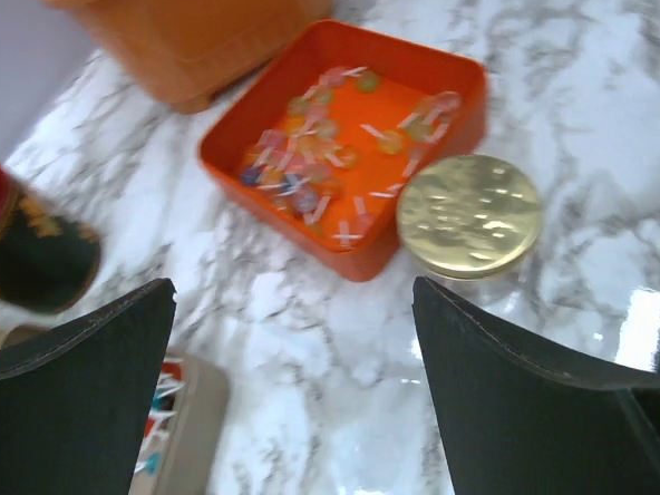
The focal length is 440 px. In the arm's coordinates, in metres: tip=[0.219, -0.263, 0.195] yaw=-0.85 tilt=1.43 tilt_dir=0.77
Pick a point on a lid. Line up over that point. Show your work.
Lid: pixel (468, 213)
Where the gripper would land: (383, 390)
Offset right in the picture ≈ 0.072 m
Offset up in the picture ≈ 0.085 m
Picture right, in the arm's axes = (cos(yaw), sin(yaw)) = (cos(-0.85), sin(-0.85)) = (0.660, -0.751)
Picture up, in the arm's axes = (-sin(yaw), cos(yaw)) = (0.751, 0.660)
Move = offset right * picture right + offset up * picture up = 0.072 * (0.660, -0.751) + 0.085 * (0.751, 0.660) = (0.111, 0.002) m
Target = tip + move = (0.219, -0.263) + (0.111, 0.002) = (0.330, -0.261) m
Distance to move = sqrt(0.111^2 + 0.002^2) = 0.111 m
Lined up to begin with (within 0.02 m)? 0.111 >= 0.02, so no
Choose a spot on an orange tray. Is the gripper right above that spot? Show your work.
Orange tray: pixel (414, 71)
Where the gripper would land: (383, 390)
Offset right in the picture ≈ 0.058 m
Offset up in the picture ≈ 0.259 m
Picture right, in the arm's axes = (cos(yaw), sin(yaw)) = (cos(-0.85), sin(-0.85)) = (0.660, -0.751)
Picture up, in the arm's axes = (-sin(yaw), cos(yaw)) = (0.751, 0.660)
Move = offset right * picture right + offset up * picture up = 0.058 * (0.660, -0.751) + 0.259 * (0.751, 0.660) = (0.233, 0.127) m
Target = tip + move = (0.219, -0.263) + (0.233, 0.127) = (0.452, -0.136) m
Distance to move = sqrt(0.233^2 + 0.127^2) = 0.265 m
Lined up (within 0.02 m)? 0.265 >= 0.02, so no
